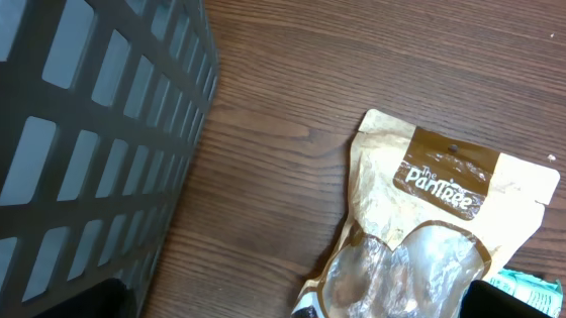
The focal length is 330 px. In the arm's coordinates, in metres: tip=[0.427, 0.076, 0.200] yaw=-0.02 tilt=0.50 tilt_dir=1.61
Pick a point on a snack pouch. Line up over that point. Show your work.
Snack pouch: at (541, 293)
Spot straight below the gripper: (292, 229)
Error right in the image: about 0.202 m
Error up in the image: about -0.047 m
Image right, in the arm's axes = (cos(yaw), sin(yaw)) = (cos(-0.02), sin(-0.02)) = (1.000, -0.020)
Image up, in the arm's axes = (-sin(yaw), cos(yaw)) = (0.020, 1.000)
Move = error right * image right + error up * image up = 0.202 * (1.000, -0.020) + (-0.047) * (0.020, 1.000) = (0.201, -0.051) m
Target = tip + move = (0.427, 0.076) + (0.201, -0.051) = (0.628, 0.025) m
Length of the move = sqrt(0.201^2 + (-0.051)^2) = 0.207 m
Lined up before the move (within 0.02 m)? 0.207 >= 0.02, so no
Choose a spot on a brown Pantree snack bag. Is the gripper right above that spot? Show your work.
Brown Pantree snack bag: at (449, 198)
Spot straight below the gripper: (292, 229)
Error right in the image: about 0.125 m
Error up in the image: about 0.030 m
Image right, in the arm's axes = (cos(yaw), sin(yaw)) = (cos(-0.02), sin(-0.02)) = (1.000, -0.020)
Image up, in the arm's axes = (-sin(yaw), cos(yaw)) = (0.020, 1.000)
Move = error right * image right + error up * image up = 0.125 * (1.000, -0.020) + 0.030 * (0.020, 1.000) = (0.126, 0.028) m
Target = tip + move = (0.427, 0.076) + (0.126, 0.028) = (0.553, 0.104) m
Length of the move = sqrt(0.126^2 + 0.028^2) = 0.129 m
Lined up (within 0.02 m)? 0.129 >= 0.02, so no
